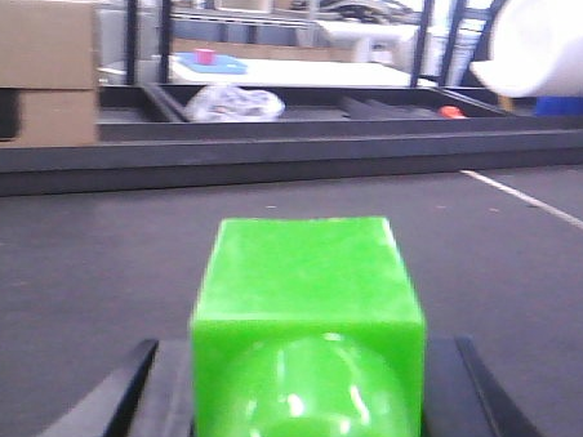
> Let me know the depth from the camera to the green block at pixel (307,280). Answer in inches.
I'd estimate 3.9 inches.
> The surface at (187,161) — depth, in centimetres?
I'd say 102.1 centimetres.
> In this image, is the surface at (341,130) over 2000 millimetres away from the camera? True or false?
False.
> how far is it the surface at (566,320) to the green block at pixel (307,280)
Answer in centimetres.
I get 76.2 centimetres.
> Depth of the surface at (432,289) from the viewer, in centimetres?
Close to 81.3 centimetres.
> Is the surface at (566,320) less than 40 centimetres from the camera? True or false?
False.
